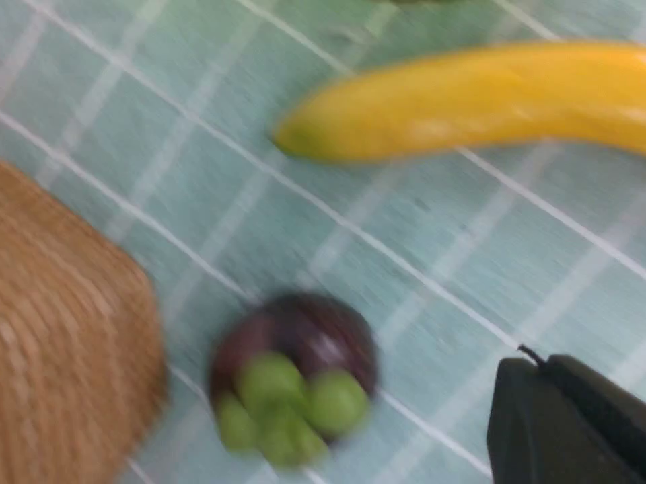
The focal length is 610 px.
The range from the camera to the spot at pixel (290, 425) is 0.20 meters.
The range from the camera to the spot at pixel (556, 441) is 0.09 meters.
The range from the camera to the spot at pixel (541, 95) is 0.19 meters.
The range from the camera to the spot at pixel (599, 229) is 0.23 meters.
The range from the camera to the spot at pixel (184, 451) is 0.26 meters.
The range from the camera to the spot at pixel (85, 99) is 0.26 meters.
